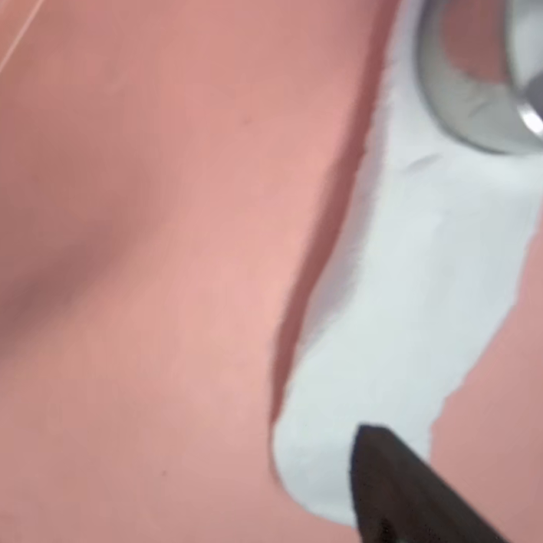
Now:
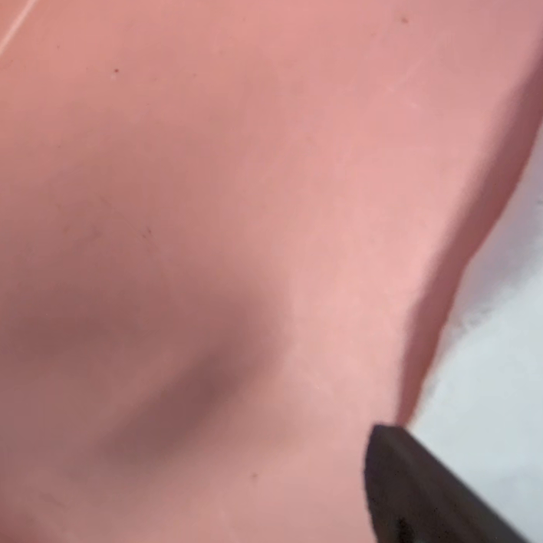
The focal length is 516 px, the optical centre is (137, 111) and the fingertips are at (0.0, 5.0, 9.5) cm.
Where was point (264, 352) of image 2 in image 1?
[163, 380]
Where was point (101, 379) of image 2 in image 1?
[40, 414]
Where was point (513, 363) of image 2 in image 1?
[342, 364]
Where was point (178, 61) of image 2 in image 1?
[81, 166]
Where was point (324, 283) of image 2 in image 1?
[204, 323]
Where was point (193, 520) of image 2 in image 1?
[120, 514]
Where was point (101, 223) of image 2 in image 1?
[30, 297]
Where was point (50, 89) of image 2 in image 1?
out of view
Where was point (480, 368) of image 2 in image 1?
[321, 372]
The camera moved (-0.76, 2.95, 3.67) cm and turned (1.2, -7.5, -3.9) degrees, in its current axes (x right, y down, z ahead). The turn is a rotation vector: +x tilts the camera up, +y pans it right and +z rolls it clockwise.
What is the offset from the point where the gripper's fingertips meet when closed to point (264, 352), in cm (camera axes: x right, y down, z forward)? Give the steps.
Same point in image 1: (163, 380)
Lens distortion: small
Corrected for the turn = (163, 380) rotated by (-1.2, 7.5, 3.9) degrees = (213, 401)
Shift in x = 213 - 264 = -51 px
Pixels from centre = 213 - 137 = 76 px
Depth = (focal length · move right - pixels from centre · move ahead) / shift = (516 · (-0.76) - 76 · 3.67) / (-51) = (-392.16 - 278.92) / (-51) = -671.08 / (-51) = 13.2 cm
Right of the camera ≈ 3.2 cm
Down from the camera ≈ 5.8 cm
From the fingertips = (right, down, depth) - fingertips = (3.2, 5.8, 13.2) - (0.0, 5.0, 9.5) = (3.2, 0.8, 3.7) cm
Would closing now pinch that exact spot? no
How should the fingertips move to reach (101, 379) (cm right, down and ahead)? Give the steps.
Same point in image 1: (40, 414)
Lens distortion: small, but non-square pixels can throw off triangulation
Estimated depth ≈ 12.5 cm
Right of the camera ≈ -0.9 cm
Down from the camera ≈ 6.1 cm
From the fingertips = (right, down, depth) - fingertips = (-0.9, 6.1, 12.5) - (0.0, 5.0, 9.5) = (-0.9, 1.1, 3.0) cm
Would closing now pinch that exact spot? no
